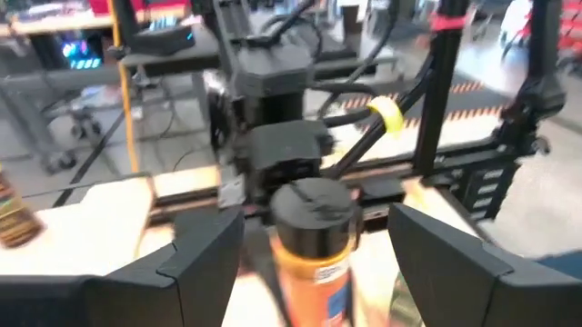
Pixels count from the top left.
Operator: If the gripper drifted off the green-lidded jar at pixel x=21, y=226 and ended up over the black lid, which way did it drift, right or left?
Robot: right
Operator: Suppose both were swapped for identical balls at the same spots. Which ball would appear larger, the black lid or the green-lidded jar?
Robot: the black lid
Operator: In 'the green-lidded jar is ___ the camera than the black lid', which phrase, farther from or closer to, would make the sentence right?
Robot: farther from
Operator: Nudge the black lid a little rightward in the picture: are the green-lidded jar and the black lid then closer together or further apart?
Robot: further apart
